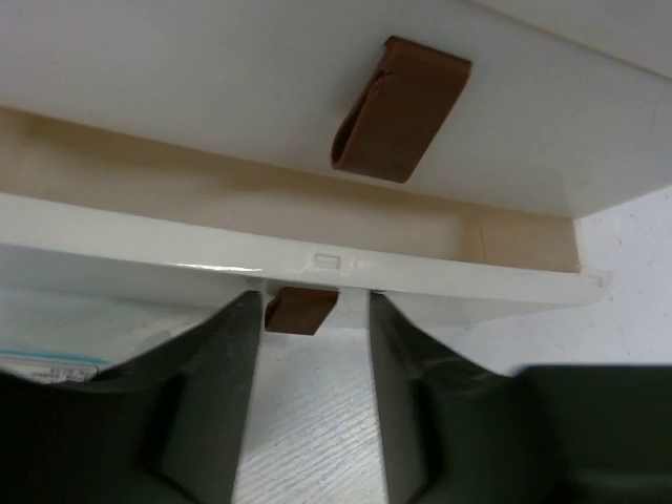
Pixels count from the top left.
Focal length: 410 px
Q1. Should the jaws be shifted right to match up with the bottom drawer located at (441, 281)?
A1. yep

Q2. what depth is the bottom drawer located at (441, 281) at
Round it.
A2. 0.14 metres

